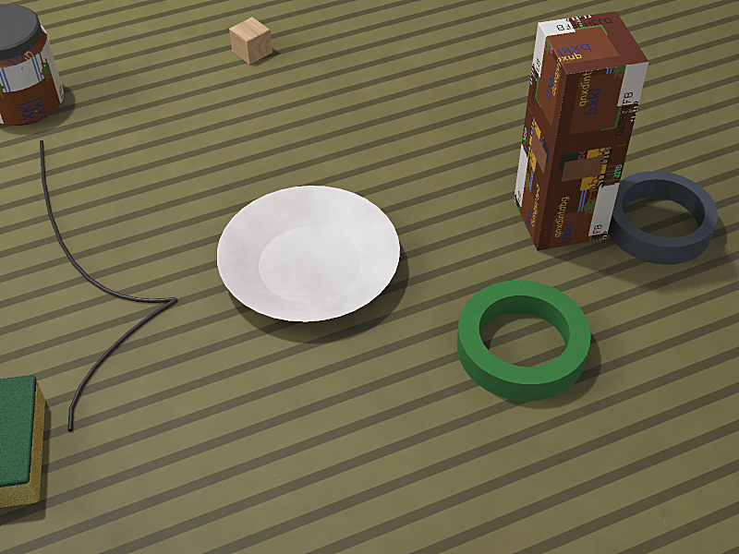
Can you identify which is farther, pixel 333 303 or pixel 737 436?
pixel 333 303

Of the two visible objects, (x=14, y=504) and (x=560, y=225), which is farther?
(x=560, y=225)

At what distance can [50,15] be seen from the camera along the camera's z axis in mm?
1208

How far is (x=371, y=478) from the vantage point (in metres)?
0.806

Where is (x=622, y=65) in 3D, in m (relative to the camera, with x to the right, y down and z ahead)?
(0.198, -0.166, 0.810)

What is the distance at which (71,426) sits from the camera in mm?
836

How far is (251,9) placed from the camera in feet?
3.975

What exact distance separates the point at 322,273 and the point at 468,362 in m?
0.166

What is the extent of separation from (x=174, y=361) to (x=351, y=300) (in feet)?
0.528

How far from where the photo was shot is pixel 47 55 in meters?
1.051

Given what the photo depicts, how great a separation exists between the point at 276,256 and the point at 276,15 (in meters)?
0.381

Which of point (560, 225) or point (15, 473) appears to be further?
point (560, 225)

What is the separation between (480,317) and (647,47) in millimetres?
457

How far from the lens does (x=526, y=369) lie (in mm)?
843

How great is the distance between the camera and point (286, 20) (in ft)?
3.927

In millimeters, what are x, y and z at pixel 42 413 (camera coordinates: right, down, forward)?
(-265, 110, 837)

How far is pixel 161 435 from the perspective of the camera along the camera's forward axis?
834 millimetres
